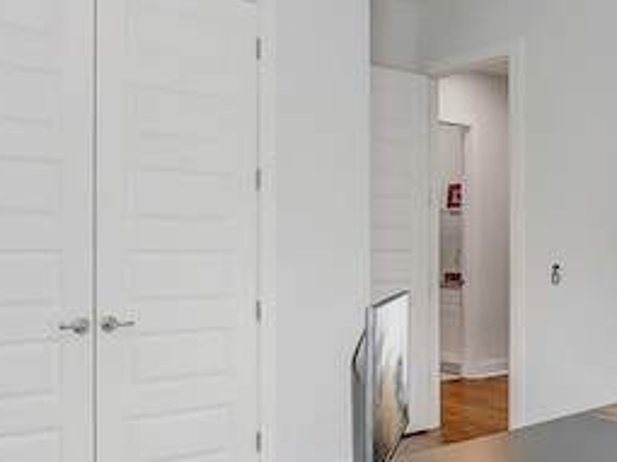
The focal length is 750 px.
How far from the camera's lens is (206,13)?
11.7 feet

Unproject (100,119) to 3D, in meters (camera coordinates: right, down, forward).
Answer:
(-0.85, -0.47, 3.27)

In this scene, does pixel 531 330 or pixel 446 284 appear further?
pixel 446 284

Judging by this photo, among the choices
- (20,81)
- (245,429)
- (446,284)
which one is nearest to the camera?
(20,81)

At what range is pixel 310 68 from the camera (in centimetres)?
388

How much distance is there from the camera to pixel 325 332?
12.9 ft

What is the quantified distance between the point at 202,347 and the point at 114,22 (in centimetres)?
148

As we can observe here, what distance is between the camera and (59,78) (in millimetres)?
3179

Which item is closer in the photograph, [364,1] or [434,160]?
[364,1]

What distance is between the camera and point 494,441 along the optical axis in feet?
6.82

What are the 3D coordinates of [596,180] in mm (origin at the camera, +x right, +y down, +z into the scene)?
(1588, -280, 3986)

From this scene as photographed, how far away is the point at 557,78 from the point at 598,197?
0.75m

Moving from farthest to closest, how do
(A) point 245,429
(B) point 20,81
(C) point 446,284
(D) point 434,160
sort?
(C) point 446,284 → (D) point 434,160 → (A) point 245,429 → (B) point 20,81

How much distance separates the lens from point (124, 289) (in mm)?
3341

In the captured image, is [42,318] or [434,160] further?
[434,160]

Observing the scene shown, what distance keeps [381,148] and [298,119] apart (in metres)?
1.14

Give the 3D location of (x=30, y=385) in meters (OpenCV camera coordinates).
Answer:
(-1.07, 0.61, 3.12)

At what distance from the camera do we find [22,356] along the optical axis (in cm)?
310

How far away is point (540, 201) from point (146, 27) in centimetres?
237

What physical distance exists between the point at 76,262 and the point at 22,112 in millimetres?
627

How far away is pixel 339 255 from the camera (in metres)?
3.97

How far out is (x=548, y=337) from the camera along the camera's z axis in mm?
4232

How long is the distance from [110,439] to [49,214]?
0.98m
